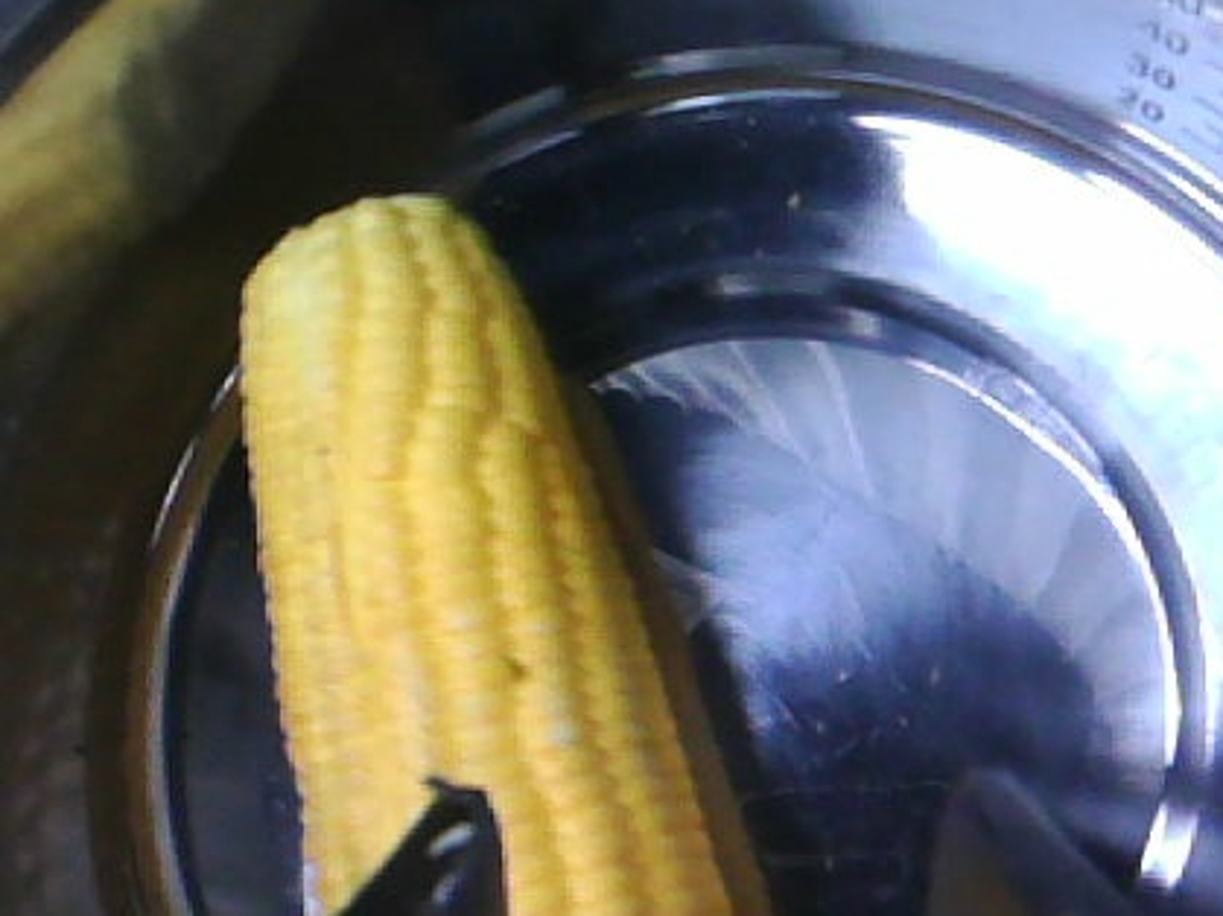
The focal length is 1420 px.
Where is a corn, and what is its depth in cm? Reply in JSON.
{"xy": [462, 637], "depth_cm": 17.3}
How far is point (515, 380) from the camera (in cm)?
19.3
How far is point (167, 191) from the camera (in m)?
0.190
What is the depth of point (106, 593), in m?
0.206
